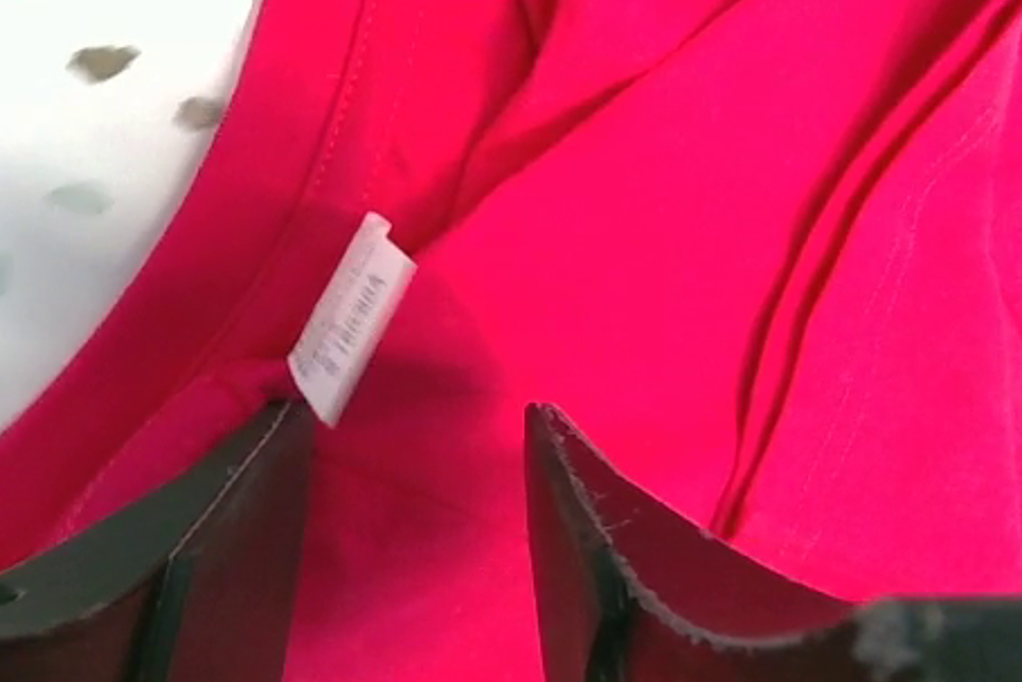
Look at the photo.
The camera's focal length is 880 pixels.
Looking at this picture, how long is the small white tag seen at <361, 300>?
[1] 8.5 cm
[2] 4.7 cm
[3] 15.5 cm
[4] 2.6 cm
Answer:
[4] 2.6 cm
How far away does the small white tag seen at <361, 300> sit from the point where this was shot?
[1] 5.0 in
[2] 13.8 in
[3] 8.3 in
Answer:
[1] 5.0 in
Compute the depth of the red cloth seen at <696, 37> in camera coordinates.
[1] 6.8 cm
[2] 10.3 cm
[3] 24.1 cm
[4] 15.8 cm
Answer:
[4] 15.8 cm
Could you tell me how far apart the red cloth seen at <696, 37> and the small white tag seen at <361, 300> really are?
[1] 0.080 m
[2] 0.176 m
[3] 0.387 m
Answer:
[1] 0.080 m
